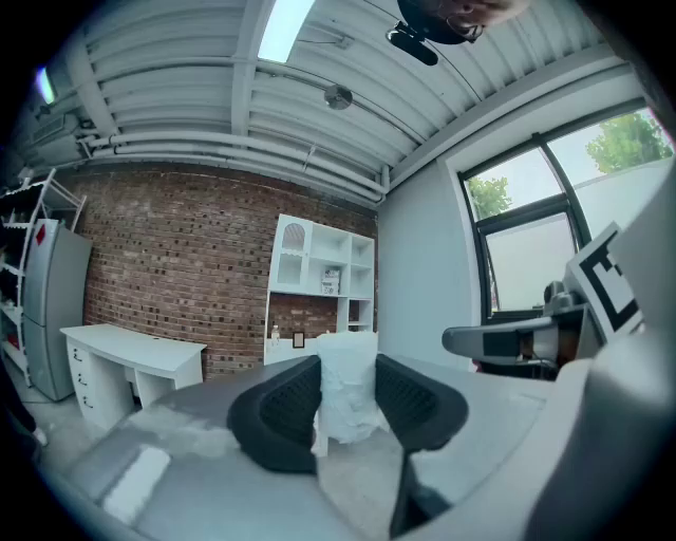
How far into the scene is the small white rough-surfaced cylinder, counting from the camera in m? Leave out the unit. -> 0.10
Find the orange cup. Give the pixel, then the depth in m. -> orange cup not visible
